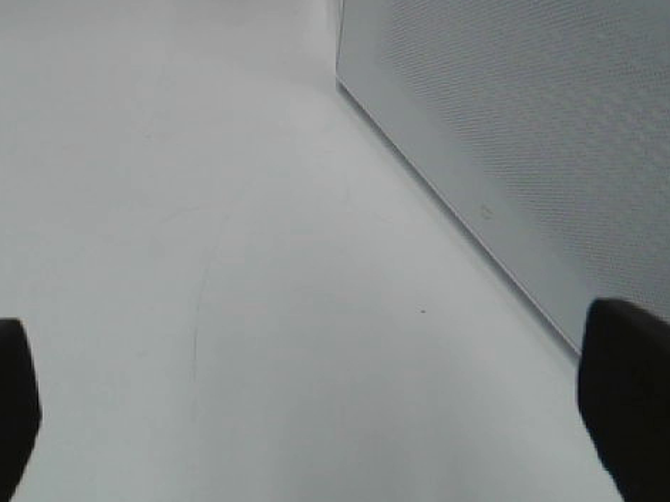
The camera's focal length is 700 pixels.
I'd like to know the distance between the surface at (572,275) and the surface at (531,71). Give it in inches. Round it.
4

I'd like to know the distance between the surface at (30,406) and the surface at (656,408). Give it in inches. Round it.
4

I'd like to know the distance between the surface at (229,445) and the surface at (226,305). Give it in inches. Round it.
3

From this vantage point, how far off is the surface at (296,444), in inches? Round it.
14

Identify the one closer to the camera: the surface at (229,445) or the surface at (30,406).
surface at (30,406)

Of the two, the surface at (656,408) and the surface at (572,275), which is closest to the camera?
surface at (656,408)

What's the depth of the surface at (226,305) in this frame, in inches? Round it.
16

